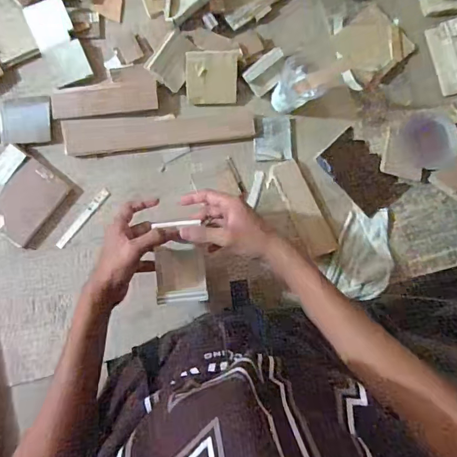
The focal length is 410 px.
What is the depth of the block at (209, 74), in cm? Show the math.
Opposite edges: (212, 50), (212, 105)
True span ≈ 8.7 cm
Apparent span = 105 - 50 = 55 px
Distance from the camera = focal length · true span / apparent span = 410 · 8.7 / 55 = 64.9 cm
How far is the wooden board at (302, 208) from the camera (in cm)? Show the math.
Opposite edges: (278, 162), (326, 255)
True span ≈ 16.7 cm
Apparent span = √((326 - 278)² + (255 - 162)²) = 105 px
Distance from the camera = focal length · true span / apparent span = 410 · 16.7 / 105 = 65.2 cm
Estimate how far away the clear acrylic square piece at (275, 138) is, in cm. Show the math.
Opposite edges: (274, 116), (274, 161)
True span ≈ 7.3 cm
Apparent span = 161 - 116 = 45 px
Distance from the camera = focal length · true span / apparent span = 410 · 7.3 / 45 = 66.5 cm
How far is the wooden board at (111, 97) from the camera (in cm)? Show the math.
Opposite edges: (51, 104), (157, 94)
True span ≈ 17.1 cm
Apparent span = √((157 - 51)² + (104 - 94)²) = 106 px
Distance from the camera = focal length · true span / apparent span = 410 · 17.1 / 106 = 66.1 cm
